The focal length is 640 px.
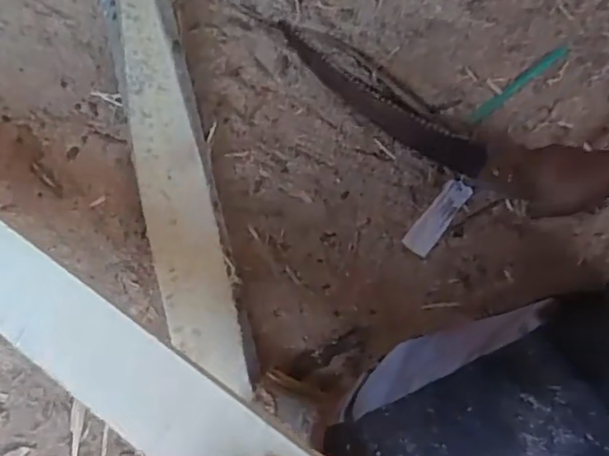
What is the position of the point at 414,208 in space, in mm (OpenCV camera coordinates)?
(140, -25, 823)

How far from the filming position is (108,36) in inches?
33.98

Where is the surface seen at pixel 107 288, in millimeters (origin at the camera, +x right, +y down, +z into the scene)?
(-243, 75, 787)

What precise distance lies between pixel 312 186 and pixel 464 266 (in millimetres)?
213

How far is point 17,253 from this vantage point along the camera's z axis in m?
0.66

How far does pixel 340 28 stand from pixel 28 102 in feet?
1.42

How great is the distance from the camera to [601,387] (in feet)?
1.72

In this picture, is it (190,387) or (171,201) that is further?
(171,201)

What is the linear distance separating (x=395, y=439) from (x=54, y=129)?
57.2cm

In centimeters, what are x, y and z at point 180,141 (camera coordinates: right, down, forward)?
(-15.5, -10.9, 80.0)

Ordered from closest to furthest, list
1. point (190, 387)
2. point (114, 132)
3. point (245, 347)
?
point (190, 387)
point (245, 347)
point (114, 132)

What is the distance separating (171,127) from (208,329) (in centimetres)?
25.6

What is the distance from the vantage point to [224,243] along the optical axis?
772 millimetres

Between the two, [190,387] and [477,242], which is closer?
[190,387]

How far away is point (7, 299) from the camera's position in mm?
658

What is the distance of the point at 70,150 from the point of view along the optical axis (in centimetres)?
82.2

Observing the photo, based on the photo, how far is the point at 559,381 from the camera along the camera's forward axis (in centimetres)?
53.6

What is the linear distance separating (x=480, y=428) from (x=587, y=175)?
29.0cm

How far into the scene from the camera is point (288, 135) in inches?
32.88

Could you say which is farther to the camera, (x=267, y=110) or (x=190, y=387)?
(x=267, y=110)

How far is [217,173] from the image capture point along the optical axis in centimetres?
80.8

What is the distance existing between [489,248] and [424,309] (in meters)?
0.11

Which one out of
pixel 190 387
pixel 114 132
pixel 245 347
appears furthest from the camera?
pixel 114 132
